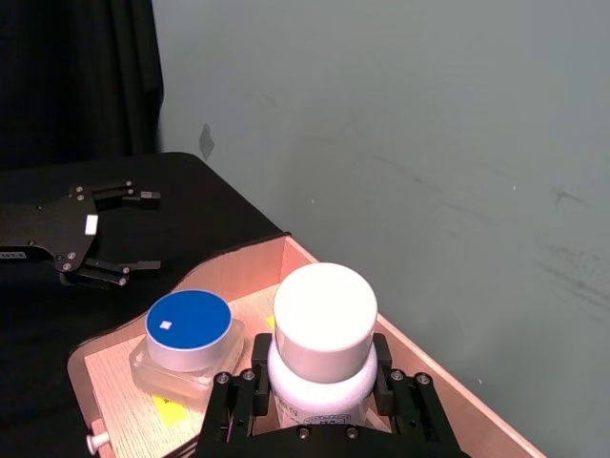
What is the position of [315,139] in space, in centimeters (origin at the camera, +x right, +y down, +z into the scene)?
(1.7, -11.7, 49.3)

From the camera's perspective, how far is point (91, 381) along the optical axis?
0.834ft

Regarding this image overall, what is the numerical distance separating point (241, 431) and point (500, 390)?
34.1cm

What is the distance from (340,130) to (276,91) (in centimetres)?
13.9

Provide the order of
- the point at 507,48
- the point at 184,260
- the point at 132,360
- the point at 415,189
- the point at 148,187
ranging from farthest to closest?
the point at 148,187, the point at 184,260, the point at 415,189, the point at 507,48, the point at 132,360

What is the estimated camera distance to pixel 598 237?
271 mm

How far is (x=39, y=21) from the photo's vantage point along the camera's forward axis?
2.357ft

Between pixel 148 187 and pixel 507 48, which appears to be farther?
pixel 148 187

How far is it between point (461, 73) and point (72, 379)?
0.392 meters

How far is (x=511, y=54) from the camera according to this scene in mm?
286

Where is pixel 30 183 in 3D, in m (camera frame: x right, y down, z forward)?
(-0.446, -0.075, 0.610)

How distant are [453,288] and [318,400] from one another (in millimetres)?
292

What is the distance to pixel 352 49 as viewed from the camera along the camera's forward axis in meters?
0.407

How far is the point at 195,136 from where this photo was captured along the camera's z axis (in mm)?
788

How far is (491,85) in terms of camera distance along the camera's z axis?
0.302 m

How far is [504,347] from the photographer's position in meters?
0.350

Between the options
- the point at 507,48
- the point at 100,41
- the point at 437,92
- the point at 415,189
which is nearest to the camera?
the point at 507,48

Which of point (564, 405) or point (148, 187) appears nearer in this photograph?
point (564, 405)

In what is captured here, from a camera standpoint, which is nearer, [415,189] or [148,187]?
[415,189]

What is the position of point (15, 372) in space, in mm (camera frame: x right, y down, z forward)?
(-262, 131, 339)

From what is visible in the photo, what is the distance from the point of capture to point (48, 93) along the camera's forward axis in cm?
77.8

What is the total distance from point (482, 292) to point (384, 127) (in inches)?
7.60

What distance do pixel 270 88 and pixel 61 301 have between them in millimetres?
383
